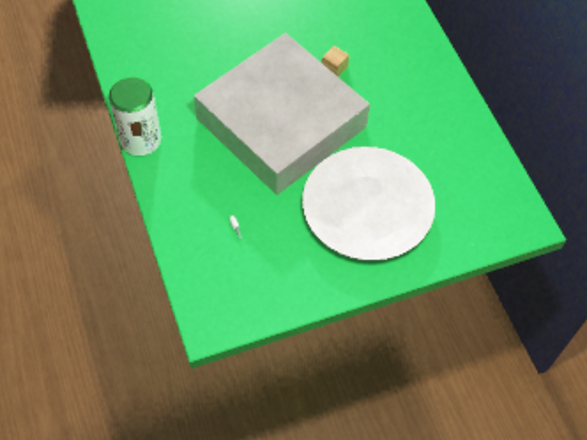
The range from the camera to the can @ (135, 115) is 1.31 m.
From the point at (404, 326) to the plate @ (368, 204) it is 0.71 m.
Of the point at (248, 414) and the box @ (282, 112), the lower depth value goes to the box @ (282, 112).
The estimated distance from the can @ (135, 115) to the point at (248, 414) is 0.83 m.
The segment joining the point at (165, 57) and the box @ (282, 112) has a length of 0.26 m.
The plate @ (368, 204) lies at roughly 1.36 m from the camera.
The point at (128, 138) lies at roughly 1.36 m from the camera.
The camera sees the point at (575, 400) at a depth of 1.93 m.
